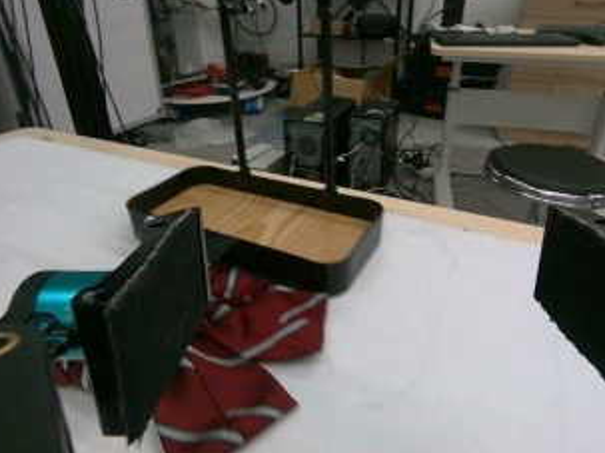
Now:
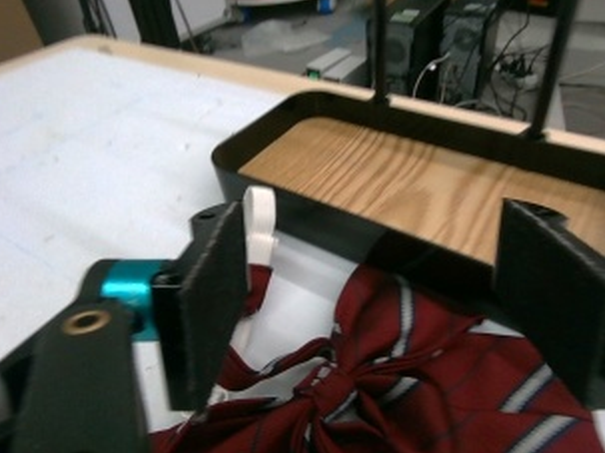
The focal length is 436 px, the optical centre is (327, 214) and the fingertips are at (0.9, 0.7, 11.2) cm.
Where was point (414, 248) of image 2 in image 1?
[249, 251]
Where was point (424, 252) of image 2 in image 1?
[255, 252]
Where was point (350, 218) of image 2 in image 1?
[216, 237]
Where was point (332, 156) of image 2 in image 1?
[210, 206]
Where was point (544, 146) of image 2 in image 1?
[336, 196]
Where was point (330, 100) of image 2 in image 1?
[212, 172]
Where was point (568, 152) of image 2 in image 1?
[348, 199]
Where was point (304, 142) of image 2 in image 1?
[193, 198]
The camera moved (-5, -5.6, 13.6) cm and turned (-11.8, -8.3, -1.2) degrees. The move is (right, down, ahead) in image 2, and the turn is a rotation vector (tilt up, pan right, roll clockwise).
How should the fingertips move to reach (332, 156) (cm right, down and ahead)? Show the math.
Match in image 1: (210, 206)
Lens distortion: small
Corrected for the turn = (210, 206) rotated by (11.8, 8.3, 1.2) degrees = (275, 114)
Disparity in x = 275 − 332 = -57 px
Pixels from centre = 275 − 327 = -52 px
Depth = (focal length × move right − pixels from centre × move ahead) ÷ disparity = (436 × (-5) − (-52) × 13.6) ÷ (-57) = (-2180 − (-707.2)) ÷ (-57) = -1472.8 ÷ (-57) = 25.8 cm
Right of the camera = (x − centre x) × depth ÷ focal length = (332 − 327) × 25.8 ÷ 436 = 0.3 cm
Down from the camera = (y − centre y) × depth ÷ focal length = (156 − 214) × 25.8 ÷ 436 = -3.4 cm
Offset = (right, down, depth) − fingertips = (0.3, -3.4, 25.8) − (0.9, 0.7, 11.2) = (-0.6, -4.1, 14.6) cm
Between the fingers? no
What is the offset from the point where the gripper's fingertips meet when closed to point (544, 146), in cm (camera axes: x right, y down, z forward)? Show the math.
Match in image 1: (336, 196)
Lens distortion: small
Corrected for the turn = (336, 196) rotated by (11.8, 8.3, 1.2) degrees = (403, 104)
Disparity in x = 403 − 544 = -141 px
Pixels from centre = 403 − 327 = 76 px
Depth = (focal length × move right − pixels from centre × move ahead) ÷ disparity = (436 × (-5) − 76 × 13.6) ÷ (-141) = (-2180 − 1033.6) ÷ (-141) = -3213.6 ÷ (-141) = 22.8 cm
Right of the camera = (x − centre x) × depth ÷ focal length = (544 − 327) × 22.8 ÷ 436 = 11.3 cm
Down from the camera = (y − centre y) × depth ÷ focal length = (146 − 214) × 22.8 ÷ 436 = -3.6 cm
Offset = (right, down, depth) − fingertips = (11.3, -3.6, 22.8) − (0.9, 0.7, 11.2) = (10.4, -4.3, 11.6) cm
Between the fingers? no
